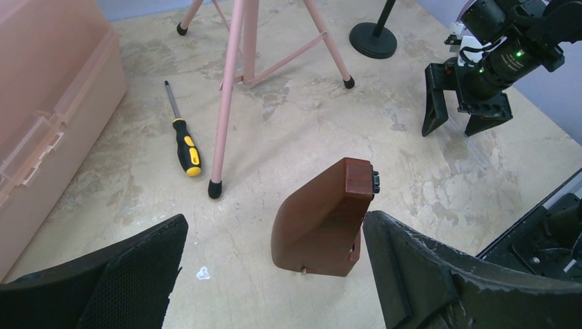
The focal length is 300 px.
Prompt: Depth reading at the surface at (340, 120)? Roughly is fine.
Response: Looks like 538 millimeters.

Prompt: Measure how far the surface at (282, 285) and the surface at (184, 264) are from each other. Roughly is fine.
Response: About 128 millimeters, straight-line.

Prompt: What depth would a depth sensor at the camera report for the surface at (238, 290)? Roughly is fine.
Response: Roughly 372 millimeters.

Prompt: Please tell me the depth of the surface at (383, 290) as seen from the camera. Roughly is fine.
Response: 122 millimeters.

Prompt: So how far away from us is the surface at (307, 234) in this picture? Roughly is fine.
Response: Roughly 306 millimeters.

Prompt: Work out how far the surface at (184, 264) is from the camera's viewpoint. Roughly is fine.
Response: Depth: 376 millimeters.

Prompt: Checking: how far is the surface at (282, 285) from my camera right now? Roughly is fine.
Response: Somewhere near 383 millimeters.

